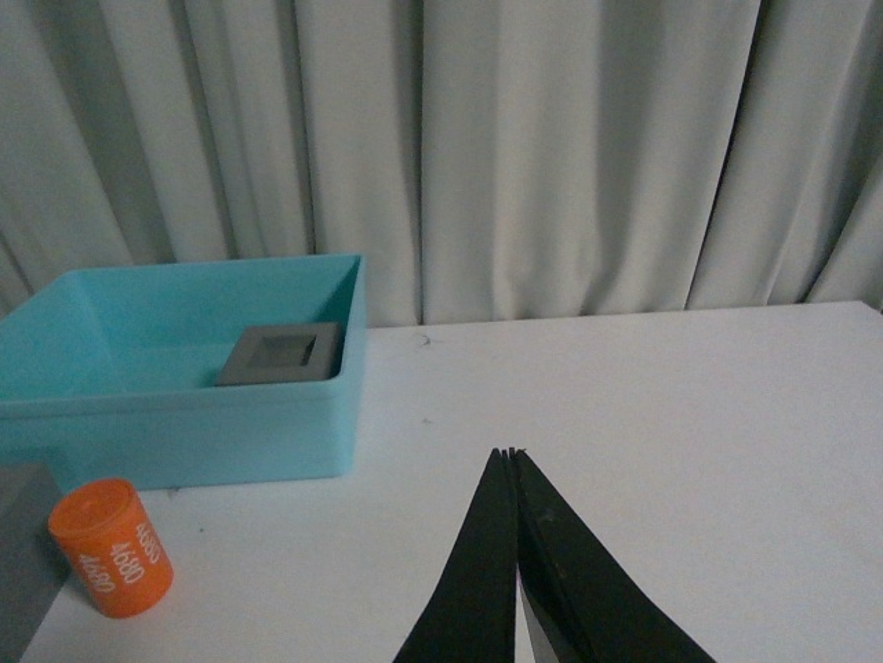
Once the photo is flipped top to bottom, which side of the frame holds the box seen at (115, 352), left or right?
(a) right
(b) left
(b)

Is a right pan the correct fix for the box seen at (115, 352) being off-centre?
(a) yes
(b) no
(b)

